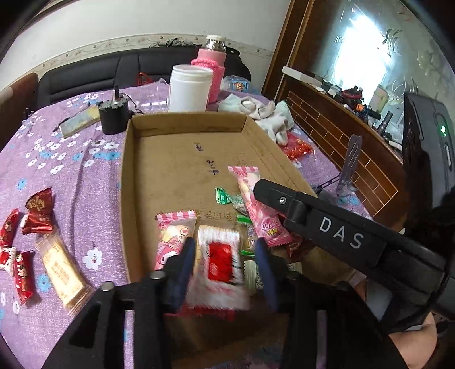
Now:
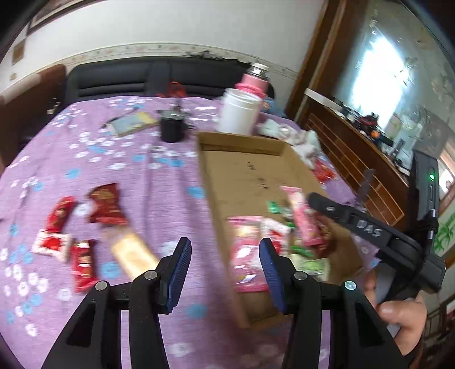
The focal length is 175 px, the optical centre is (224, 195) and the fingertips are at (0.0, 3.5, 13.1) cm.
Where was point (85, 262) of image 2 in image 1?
[21, 276]
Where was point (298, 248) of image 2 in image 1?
[250, 253]
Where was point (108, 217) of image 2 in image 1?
[38, 226]
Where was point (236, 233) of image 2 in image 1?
[162, 237]
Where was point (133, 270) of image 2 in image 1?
[58, 283]
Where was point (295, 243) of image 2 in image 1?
[249, 246]
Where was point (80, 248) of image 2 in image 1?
[17, 262]
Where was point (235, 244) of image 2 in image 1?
[159, 251]
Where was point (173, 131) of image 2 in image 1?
[114, 121]
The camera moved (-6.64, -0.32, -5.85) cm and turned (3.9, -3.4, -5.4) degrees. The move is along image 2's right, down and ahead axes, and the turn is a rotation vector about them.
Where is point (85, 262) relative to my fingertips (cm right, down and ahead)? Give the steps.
In image 1: (21, 276)
Lens distortion: too large to triangulate
Estimated depth ≈ 13.2 cm
Right of the camera ≈ -14.9 cm
Down from the camera ≈ 7.2 cm
Offset = (right, down, depth) - fingertips = (-14.9, 7.2, 13.2) - (0.0, 3.5, 13.1) = (-14.9, 3.7, 0.1) cm
Between the fingers? no
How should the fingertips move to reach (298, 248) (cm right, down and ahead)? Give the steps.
In image 1: (250, 253)
Lens distortion: too large to triangulate
Estimated depth ≈ 20.4 cm
Right of the camera ≈ 9.4 cm
Down from the camera ≈ 6.7 cm
Offset = (right, down, depth) - fingertips = (9.4, 6.7, 20.4) - (0.0, 3.5, 13.1) = (9.4, 3.2, 7.3) cm
Between the fingers? no
